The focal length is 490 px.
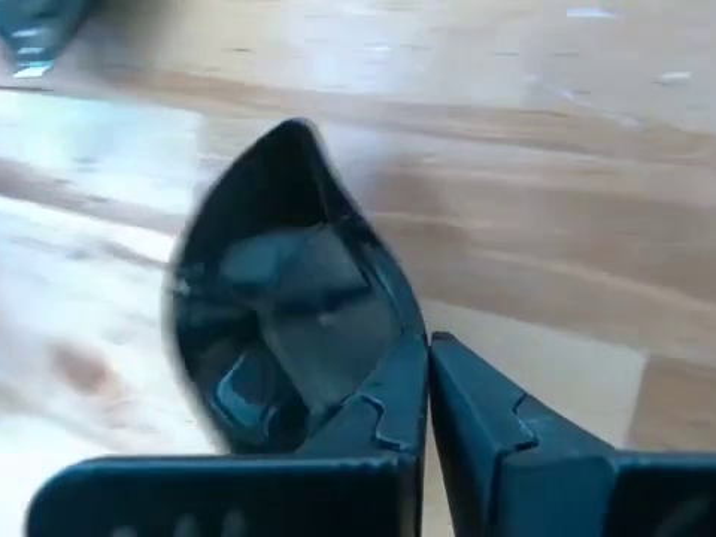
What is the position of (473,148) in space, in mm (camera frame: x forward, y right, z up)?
(127, 31, 32)

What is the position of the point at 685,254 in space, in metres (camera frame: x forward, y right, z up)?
(0.108, 0.076, 0.003)

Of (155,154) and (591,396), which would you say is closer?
(591,396)

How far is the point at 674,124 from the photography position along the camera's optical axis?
0.106 metres

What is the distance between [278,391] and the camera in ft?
0.456

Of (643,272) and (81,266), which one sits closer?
(643,272)

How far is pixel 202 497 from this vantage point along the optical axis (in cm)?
3.5

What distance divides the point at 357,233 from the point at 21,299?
7.04 inches

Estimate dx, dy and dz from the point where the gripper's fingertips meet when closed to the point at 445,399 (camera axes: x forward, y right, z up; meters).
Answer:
(-0.026, -0.001, -0.004)

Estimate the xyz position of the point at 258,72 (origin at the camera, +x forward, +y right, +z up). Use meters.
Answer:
(0.154, -0.031, 0.062)

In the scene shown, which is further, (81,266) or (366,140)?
(81,266)

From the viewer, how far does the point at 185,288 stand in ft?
0.497

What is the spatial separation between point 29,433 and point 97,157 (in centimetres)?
13.9

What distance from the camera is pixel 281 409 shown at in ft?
0.455

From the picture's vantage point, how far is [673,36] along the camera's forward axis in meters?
0.104

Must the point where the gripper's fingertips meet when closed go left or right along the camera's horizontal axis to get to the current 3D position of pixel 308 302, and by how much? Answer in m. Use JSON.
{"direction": "left", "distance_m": 0.030}

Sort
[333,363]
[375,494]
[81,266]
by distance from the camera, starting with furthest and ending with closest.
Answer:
[81,266], [333,363], [375,494]

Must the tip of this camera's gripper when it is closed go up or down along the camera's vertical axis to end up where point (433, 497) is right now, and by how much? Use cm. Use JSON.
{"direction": "down", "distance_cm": 5.1}

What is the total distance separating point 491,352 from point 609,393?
0.102ft

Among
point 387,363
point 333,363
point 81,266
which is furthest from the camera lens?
point 81,266

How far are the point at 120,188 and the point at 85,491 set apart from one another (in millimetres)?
174

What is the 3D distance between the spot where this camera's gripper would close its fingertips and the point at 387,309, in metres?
0.020

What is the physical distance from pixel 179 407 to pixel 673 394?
0.165 meters

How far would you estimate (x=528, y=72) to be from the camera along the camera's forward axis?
118 mm

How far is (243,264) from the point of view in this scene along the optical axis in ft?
0.465

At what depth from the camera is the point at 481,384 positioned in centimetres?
7.6

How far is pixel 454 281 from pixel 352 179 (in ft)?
0.139
